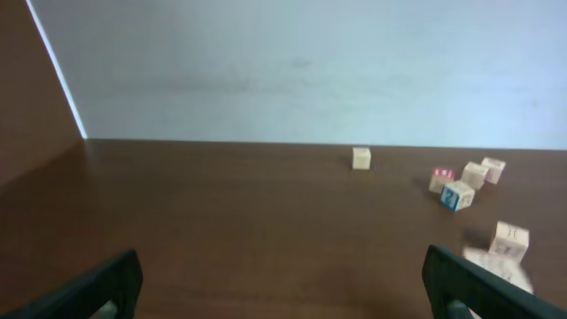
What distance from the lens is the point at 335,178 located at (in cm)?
51.1

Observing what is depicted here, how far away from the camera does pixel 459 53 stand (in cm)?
52.5

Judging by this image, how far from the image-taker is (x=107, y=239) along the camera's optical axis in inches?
15.03

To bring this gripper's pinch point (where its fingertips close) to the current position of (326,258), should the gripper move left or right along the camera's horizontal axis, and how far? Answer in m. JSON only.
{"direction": "right", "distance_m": 0.051}

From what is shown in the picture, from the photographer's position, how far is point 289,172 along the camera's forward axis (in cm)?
53.3

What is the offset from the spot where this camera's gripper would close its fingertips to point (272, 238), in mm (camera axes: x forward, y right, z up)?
(284, -15, -70)

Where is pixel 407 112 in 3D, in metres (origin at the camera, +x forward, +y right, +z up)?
(0.586, 0.251, 0.098)

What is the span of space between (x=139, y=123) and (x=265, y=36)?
14.05 inches

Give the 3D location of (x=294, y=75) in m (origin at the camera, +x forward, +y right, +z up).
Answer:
(0.576, 0.019, 0.169)

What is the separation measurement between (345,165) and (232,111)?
269 mm

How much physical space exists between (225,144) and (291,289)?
0.401 m

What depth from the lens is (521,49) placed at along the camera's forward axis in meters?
0.510

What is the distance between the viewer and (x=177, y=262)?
13.60 inches

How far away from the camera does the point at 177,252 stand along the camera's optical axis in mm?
360

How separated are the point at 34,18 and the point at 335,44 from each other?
1.986ft

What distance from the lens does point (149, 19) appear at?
0.557 metres

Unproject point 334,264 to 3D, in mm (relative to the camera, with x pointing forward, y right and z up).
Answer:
(340, 59, -123)

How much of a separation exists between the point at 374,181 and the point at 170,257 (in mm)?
341

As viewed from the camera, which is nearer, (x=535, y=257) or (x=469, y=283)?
(x=469, y=283)

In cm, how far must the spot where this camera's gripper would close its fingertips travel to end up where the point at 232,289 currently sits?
24.7

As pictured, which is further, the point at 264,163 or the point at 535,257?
the point at 264,163

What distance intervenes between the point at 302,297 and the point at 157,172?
14.73 inches

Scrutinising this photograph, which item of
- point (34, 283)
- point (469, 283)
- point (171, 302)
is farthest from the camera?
point (34, 283)

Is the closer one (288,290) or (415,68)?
(288,290)

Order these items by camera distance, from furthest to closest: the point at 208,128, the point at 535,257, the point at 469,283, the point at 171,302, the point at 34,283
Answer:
the point at 208,128 > the point at 535,257 > the point at 34,283 > the point at 171,302 > the point at 469,283

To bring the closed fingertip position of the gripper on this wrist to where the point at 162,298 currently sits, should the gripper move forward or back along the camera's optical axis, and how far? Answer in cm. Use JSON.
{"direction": "forward", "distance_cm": 20.7}

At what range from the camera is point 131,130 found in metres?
0.678
